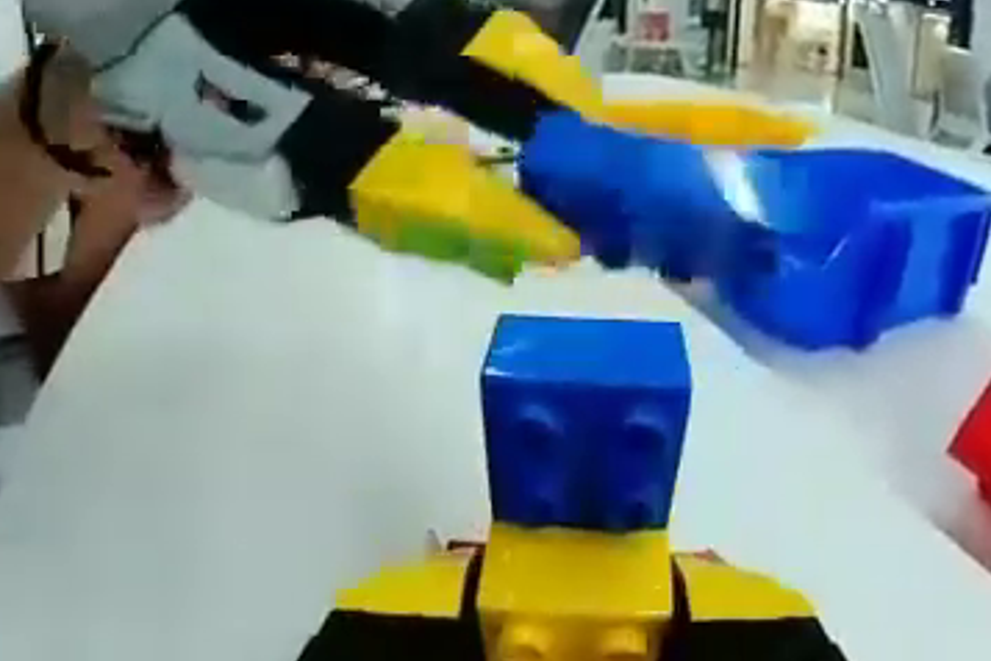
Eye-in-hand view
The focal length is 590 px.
<question>Judging by the image, how wide do you think the blue block at 587,395 is?</question>
<answer>around 1.2 inches</answer>
<question>i need the depth for the yellow studded toy block at 573,604</question>
<answer>around 3.3 inches</answer>
